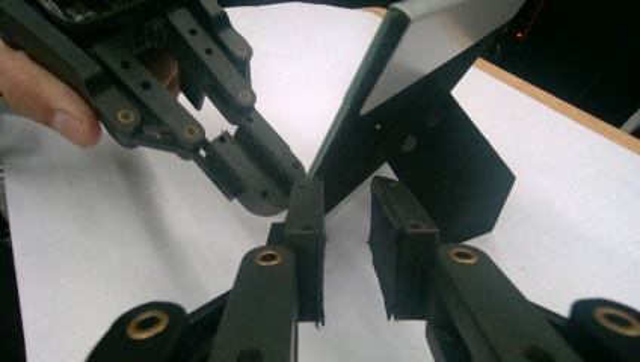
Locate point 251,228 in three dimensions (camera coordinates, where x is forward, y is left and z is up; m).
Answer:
(0.210, 0.043, -0.031)

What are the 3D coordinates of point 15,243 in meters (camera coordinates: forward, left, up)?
(0.180, 0.167, -0.035)

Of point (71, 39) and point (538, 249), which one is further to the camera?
point (538, 249)

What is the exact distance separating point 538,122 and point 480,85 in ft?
0.279

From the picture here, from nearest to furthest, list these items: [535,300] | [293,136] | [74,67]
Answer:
[74,67], [535,300], [293,136]

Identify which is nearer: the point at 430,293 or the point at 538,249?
the point at 430,293

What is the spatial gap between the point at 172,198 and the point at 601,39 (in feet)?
5.823

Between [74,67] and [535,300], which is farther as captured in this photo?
[535,300]

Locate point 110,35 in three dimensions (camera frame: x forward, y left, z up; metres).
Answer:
(0.134, 0.086, 0.060)

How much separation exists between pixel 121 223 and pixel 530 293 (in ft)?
0.841

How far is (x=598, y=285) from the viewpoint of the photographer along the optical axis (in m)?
0.215

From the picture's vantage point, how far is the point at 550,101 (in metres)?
0.440

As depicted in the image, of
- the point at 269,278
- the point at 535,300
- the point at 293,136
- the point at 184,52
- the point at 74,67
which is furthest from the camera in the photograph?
the point at 293,136

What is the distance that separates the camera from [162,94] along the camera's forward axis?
13.5 centimetres

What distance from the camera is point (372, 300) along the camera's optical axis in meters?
0.186

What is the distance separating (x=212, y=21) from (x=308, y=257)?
13.0 centimetres

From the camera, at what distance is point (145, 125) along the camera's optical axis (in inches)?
5.40

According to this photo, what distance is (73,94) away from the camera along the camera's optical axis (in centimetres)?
13.5

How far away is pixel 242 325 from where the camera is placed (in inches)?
2.01

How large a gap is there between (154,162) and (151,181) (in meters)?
0.020

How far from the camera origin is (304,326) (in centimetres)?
17.0

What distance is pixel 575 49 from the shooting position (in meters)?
1.410

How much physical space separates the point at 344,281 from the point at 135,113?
138 millimetres
